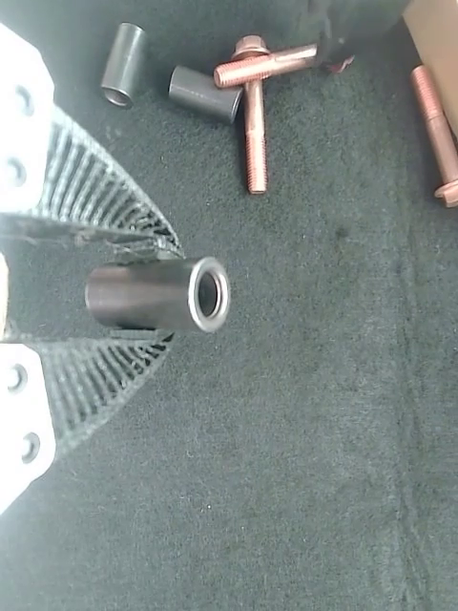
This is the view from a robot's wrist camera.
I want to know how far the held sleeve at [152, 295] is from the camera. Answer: approx. 11.2 cm
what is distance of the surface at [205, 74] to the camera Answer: approx. 22.4 cm
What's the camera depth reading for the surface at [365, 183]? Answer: approx. 23.3 cm
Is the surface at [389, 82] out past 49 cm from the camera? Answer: no
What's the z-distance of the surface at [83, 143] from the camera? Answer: approx. 8.9 cm
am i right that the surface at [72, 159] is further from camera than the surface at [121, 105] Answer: no
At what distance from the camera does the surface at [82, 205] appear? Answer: approx. 9.0 cm
